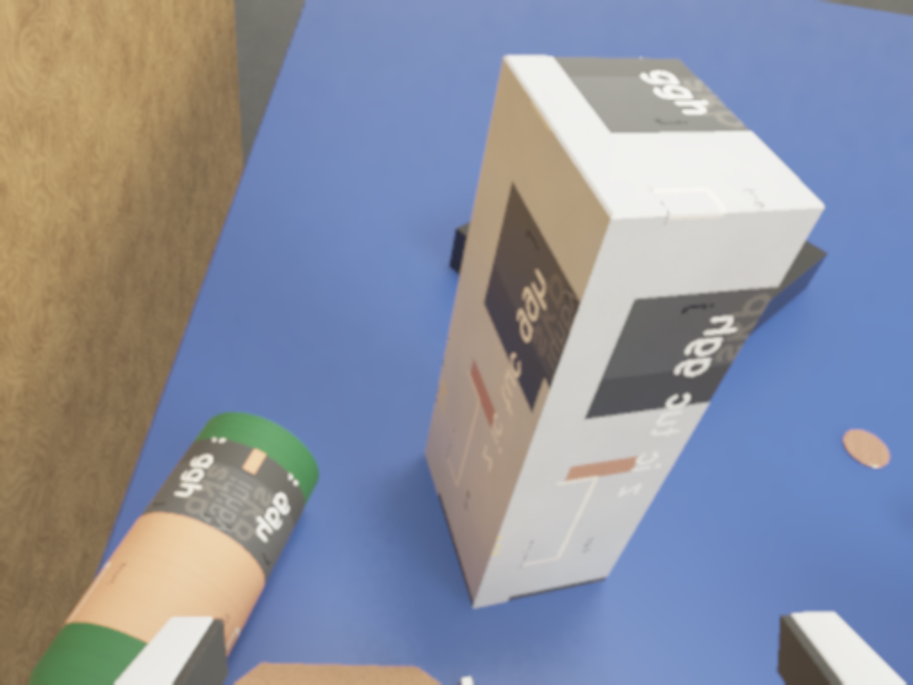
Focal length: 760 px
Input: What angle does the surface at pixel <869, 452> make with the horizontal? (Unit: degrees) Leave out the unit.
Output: 1
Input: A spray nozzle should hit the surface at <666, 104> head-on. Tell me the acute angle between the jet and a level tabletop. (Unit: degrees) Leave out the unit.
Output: 90
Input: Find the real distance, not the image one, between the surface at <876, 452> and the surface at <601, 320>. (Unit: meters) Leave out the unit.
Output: 0.295
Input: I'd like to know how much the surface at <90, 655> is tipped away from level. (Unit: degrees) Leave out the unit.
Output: 10
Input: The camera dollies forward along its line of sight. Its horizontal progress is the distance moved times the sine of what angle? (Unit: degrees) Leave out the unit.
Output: 46
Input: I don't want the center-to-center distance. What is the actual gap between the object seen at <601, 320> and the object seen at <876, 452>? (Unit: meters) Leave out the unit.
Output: 0.169
